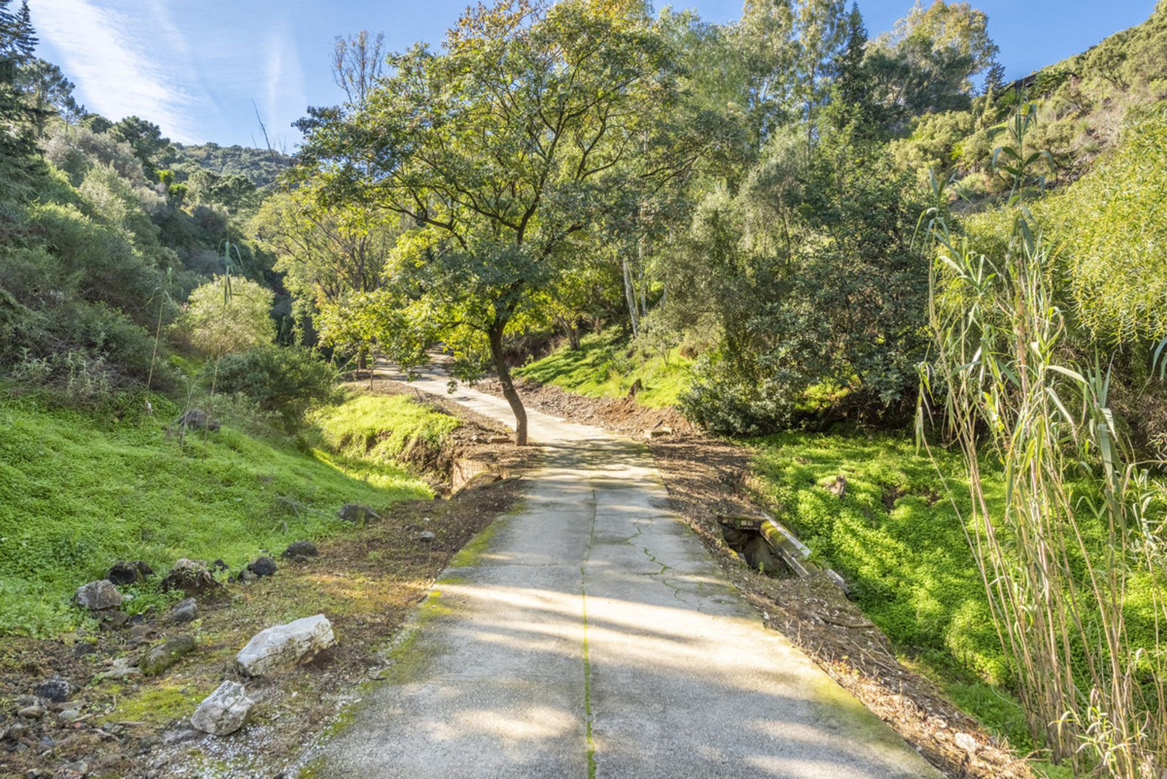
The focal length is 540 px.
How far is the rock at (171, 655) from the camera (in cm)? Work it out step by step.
Edges: (141, 671), (193, 636)
Physical size ≈ 36.2 cm
Apparent size = √((193 − 141)² + (671 − 636)²) = 63 px
Distance = focal length × physical size / apparent size = 540 × 36.2 / 63 = 310.3 cm
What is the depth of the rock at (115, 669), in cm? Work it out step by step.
Edges: (95, 677), (141, 670)
Physical size ≈ 26.2 cm
Apparent size = √((141 − 95)² + (677 − 670)²) = 47 px
Distance = focal length × physical size / apparent size = 540 × 26.2 / 47 = 301.0 cm
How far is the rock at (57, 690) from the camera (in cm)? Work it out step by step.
Edges: (37, 684), (68, 699)
Physical size ≈ 17.5 cm
Apparent size = √((68 − 37)² + (699 − 684)²) = 34 px
Distance = focal length × physical size / apparent size = 540 × 17.5 / 34 = 277.9 cm
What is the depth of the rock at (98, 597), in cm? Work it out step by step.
Edges: (74, 599), (121, 595)
Physical size ≈ 31.8 cm
Apparent size = √((121 − 74)² + (599 − 595)²) = 47 px
Distance = focal length × physical size / apparent size = 540 × 31.8 / 47 = 365.4 cm
